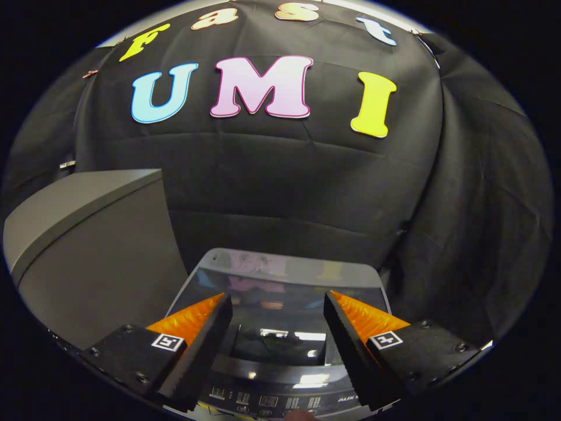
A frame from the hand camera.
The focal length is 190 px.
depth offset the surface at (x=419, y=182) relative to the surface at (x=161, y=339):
51.7cm.
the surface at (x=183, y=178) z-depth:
62.7cm.
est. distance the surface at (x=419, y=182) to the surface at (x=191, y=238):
93.7cm.
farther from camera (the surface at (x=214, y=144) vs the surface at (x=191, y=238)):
The surface at (x=191, y=238).
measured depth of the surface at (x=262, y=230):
69.5cm.
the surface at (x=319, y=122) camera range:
52.5cm.
